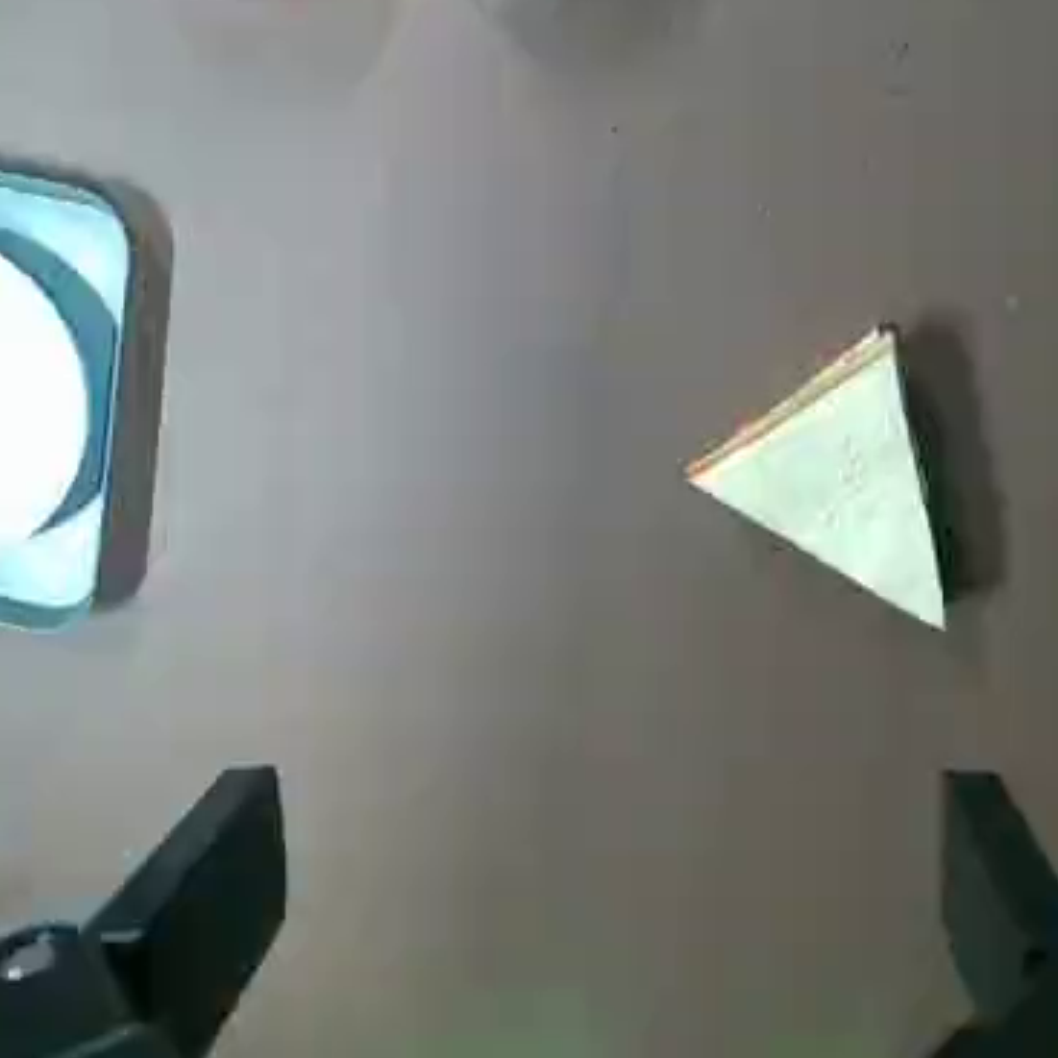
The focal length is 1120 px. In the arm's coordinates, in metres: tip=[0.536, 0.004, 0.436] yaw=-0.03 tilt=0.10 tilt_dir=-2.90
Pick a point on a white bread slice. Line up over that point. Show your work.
White bread slice: pixel (823, 468)
Spot straight below the gripper: (745, 381)
Gap right in the picture: about 0.039 m
Gap up in the picture: about -0.036 m
Picture right, in the arm's axes = (cos(yaw), sin(yaw)) = (cos(-0.03), sin(-0.03)) = (1.000, -0.030)
Picture up, in the arm's axes = (-sin(yaw), cos(yaw)) = (0.030, 1.000)
Move = gap right * picture right + gap up * picture up = 0.039 * (1.000, -0.030) + (-0.036) * (0.030, 1.000) = (0.038, -0.037) m
New position = tip + move = (0.536, 0.004) + (0.038, -0.037) = (0.574, -0.033) m
Length of the move = sqrt(0.038^2 + (-0.037)^2) = 0.053 m
Lined up to begin with (within 0.02 m)? 0.053 >= 0.02, so no
